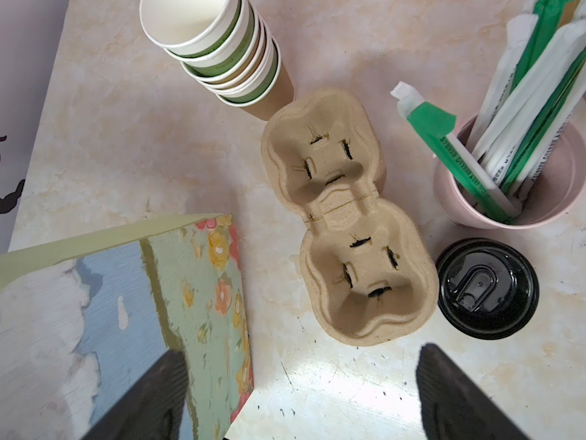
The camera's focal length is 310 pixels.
Measure the gap from the fingertips to the pink cup.
(A) 79.4 centimeters
(B) 46.7 centimeters
(C) 27.4 centimeters
Answer:
C
